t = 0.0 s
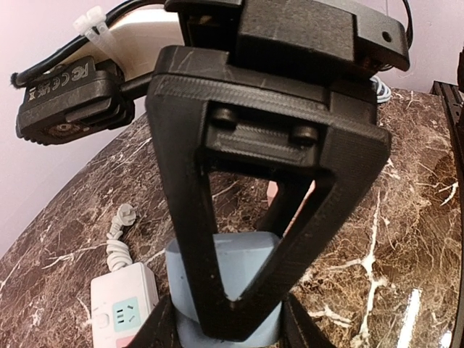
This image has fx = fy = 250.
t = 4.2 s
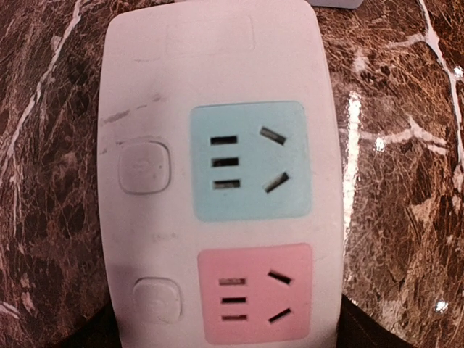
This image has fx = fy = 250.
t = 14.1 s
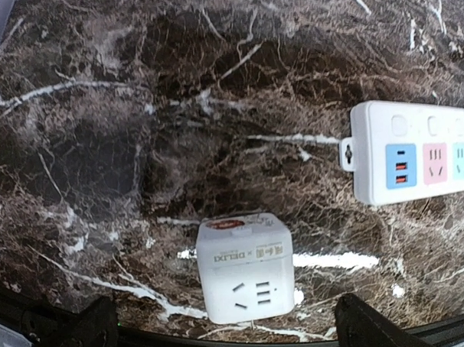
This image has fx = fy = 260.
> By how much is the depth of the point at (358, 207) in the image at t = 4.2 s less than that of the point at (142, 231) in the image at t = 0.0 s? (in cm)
23.6 cm
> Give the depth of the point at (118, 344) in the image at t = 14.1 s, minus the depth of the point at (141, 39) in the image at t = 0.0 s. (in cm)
10.7 cm
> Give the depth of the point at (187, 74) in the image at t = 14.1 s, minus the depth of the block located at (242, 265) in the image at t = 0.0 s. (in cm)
11.2 cm
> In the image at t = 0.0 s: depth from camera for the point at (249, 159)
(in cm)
Approx. 6.2 cm
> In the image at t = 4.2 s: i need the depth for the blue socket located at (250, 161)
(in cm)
Approx. 6.9 cm
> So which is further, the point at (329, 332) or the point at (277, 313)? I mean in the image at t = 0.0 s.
The point at (329, 332)
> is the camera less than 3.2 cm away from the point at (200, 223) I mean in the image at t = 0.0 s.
No
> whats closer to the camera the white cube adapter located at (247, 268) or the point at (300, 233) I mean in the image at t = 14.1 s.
The white cube adapter located at (247, 268)
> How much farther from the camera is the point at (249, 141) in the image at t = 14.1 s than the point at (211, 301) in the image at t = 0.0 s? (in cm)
12.8 cm
